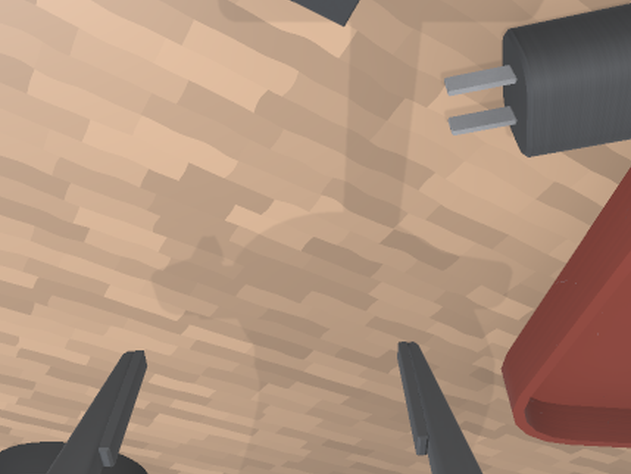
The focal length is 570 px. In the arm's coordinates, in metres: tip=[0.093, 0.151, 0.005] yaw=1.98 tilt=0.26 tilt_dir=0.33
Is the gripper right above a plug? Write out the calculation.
Plug: pixel (603, 75)
Spot straight below the gripper: (284, 161)
Error right in the image ≈ 0.076 m
Error up in the image ≈ 0.047 m
Image right, in the arm's axes = (cos(yaw), sin(yaw)) = (cos(1.98), sin(1.98)) = (-0.398, 0.917)
Image up, in the arm's axes = (-sin(yaw), cos(yaw)) = (-0.917, -0.398)
Move = error right * image right + error up * image up = 0.076 * (-0.398, 0.917) + 0.047 * (-0.917, -0.398) = (-0.073, 0.051) m
Target = tip + move = (0.093, 0.151) + (-0.073, 0.051) = (0.020, 0.202) m
Length of the move = sqrt((-0.073)^2 + 0.051^2) = 0.089 m
Lined up (within 0.02 m)? 0.089 >= 0.02, so no
